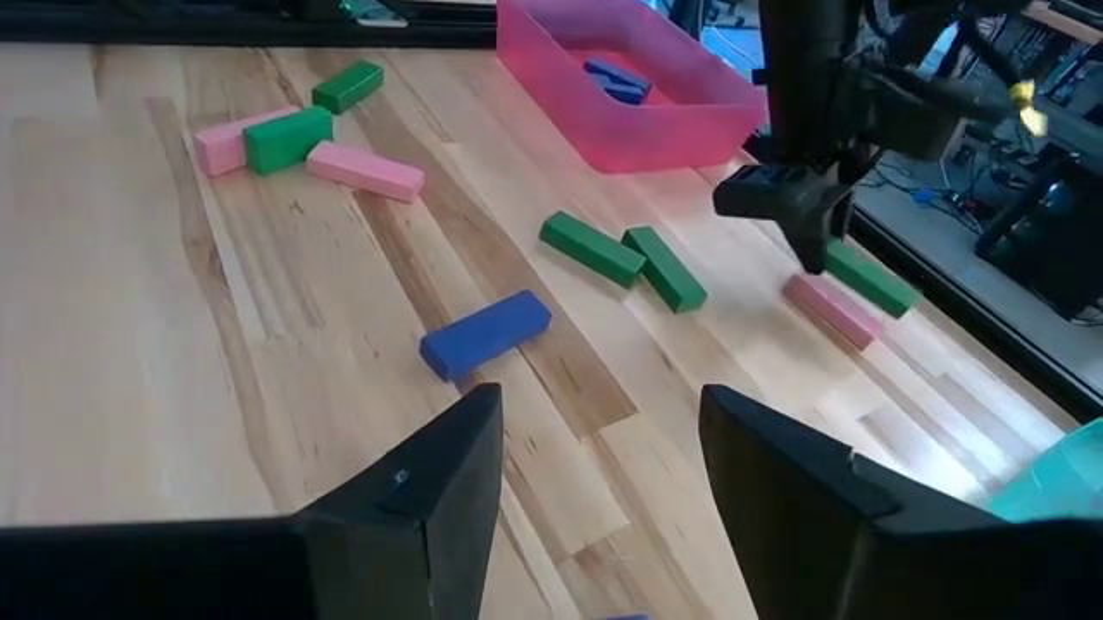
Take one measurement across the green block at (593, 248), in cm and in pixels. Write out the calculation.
Actual size ≈ 7.4 cm
Edges: (545, 221), (638, 274)
Size in pixels = √((638 - 545)² + (274 - 221)²) = 107 px
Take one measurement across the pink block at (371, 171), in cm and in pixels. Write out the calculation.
Actual size ≈ 7.8 cm
Edges: (309, 153), (421, 187)
Size in pixels = √((421 - 309)² + (187 - 153)²) = 117 px
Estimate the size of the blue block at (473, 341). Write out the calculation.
Actual size ≈ 7.6 cm
Edges: (427, 363), (546, 308)
Size in pixels = √((546 - 427)² + (363 - 308)²) = 131 px
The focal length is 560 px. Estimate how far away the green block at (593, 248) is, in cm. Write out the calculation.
Depth = focal length · actual size / size in pixels = 560 · 7.4 / 107 = 38.7 cm
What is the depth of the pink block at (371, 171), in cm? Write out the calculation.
Depth = focal length · actual size / size in pixels = 560 · 7.8 / 117 = 37.3 cm
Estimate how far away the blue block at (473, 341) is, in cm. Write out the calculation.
Depth = focal length · actual size / size in pixels = 560 · 7.6 / 131 = 32.5 cm
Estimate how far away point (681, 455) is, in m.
0.30
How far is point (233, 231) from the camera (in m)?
0.33
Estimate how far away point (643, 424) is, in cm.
31.0
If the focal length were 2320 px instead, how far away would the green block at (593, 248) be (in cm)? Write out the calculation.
Depth = focal length · actual size / size in pixels = 2320 · 7.4 / 107 = 160.4 cm
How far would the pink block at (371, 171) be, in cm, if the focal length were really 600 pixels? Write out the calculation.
Depth = focal length · actual size / size in pixels = 600 · 7.8 / 117 = 40.0 cm
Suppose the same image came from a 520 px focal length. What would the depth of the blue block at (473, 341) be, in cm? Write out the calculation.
Depth = focal length · actual size / size in pixels = 520 · 7.6 / 131 = 30.2 cm
